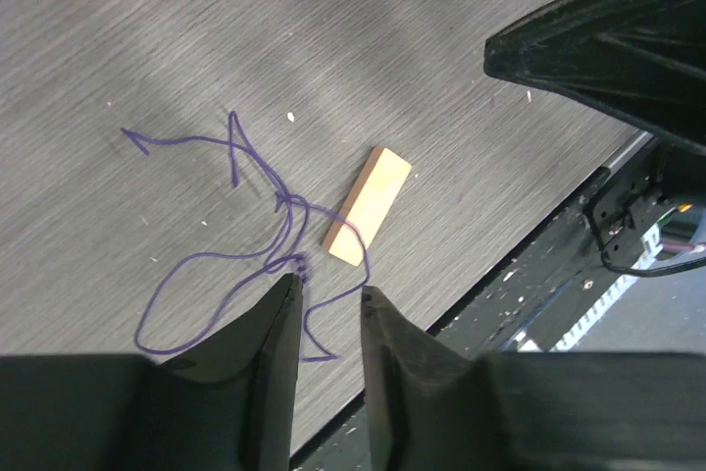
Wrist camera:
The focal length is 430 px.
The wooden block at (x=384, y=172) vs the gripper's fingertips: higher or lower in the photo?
higher
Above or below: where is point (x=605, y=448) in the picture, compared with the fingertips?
below
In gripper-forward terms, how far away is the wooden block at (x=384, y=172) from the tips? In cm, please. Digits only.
12.2
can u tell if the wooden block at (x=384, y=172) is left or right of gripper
right
